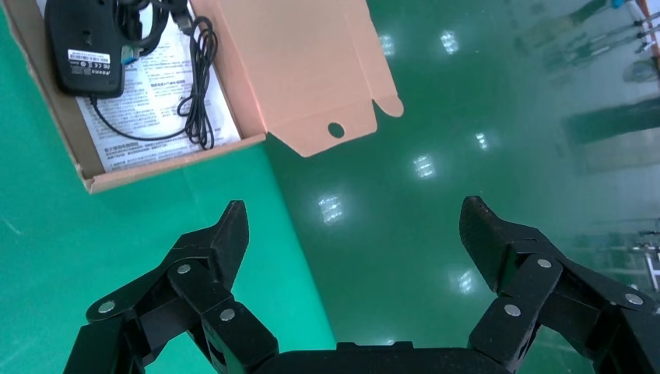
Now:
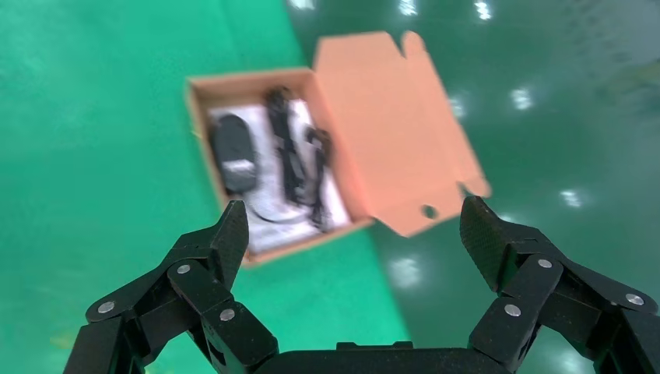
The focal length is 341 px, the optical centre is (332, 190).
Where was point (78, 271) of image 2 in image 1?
out of view
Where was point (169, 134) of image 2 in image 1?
out of view
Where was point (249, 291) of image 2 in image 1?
[97, 217]
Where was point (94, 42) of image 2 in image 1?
out of view
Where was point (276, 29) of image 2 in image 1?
out of view
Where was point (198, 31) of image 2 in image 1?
out of view
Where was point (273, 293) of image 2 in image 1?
[131, 220]
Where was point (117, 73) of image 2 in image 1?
out of view
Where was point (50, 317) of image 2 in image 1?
out of view
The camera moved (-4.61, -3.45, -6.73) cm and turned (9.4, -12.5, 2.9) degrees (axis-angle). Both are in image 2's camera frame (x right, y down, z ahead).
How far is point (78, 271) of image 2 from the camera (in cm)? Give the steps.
Match in image 1: out of view, so can't triangulate
Depth by eye ≈ 35.6 cm
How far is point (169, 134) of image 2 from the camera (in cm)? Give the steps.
Match in image 1: out of view, so can't triangulate
Depth by eye ≈ 44.2 cm
